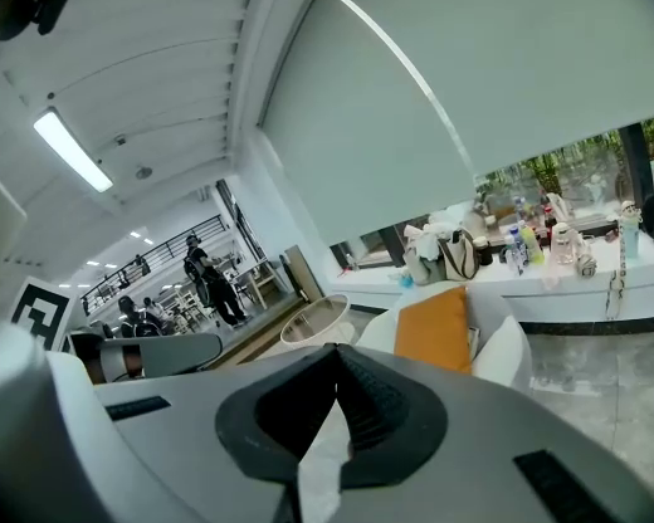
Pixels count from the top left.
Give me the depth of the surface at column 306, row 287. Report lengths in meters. 2.99
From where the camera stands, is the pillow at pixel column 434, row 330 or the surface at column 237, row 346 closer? pillow at pixel column 434, row 330
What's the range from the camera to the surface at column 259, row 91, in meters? 1.55
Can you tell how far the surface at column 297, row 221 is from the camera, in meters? 2.23
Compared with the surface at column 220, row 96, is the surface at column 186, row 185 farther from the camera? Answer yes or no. yes
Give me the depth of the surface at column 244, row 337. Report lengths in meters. 2.67
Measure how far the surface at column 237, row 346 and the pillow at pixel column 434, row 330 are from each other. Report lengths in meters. 2.75
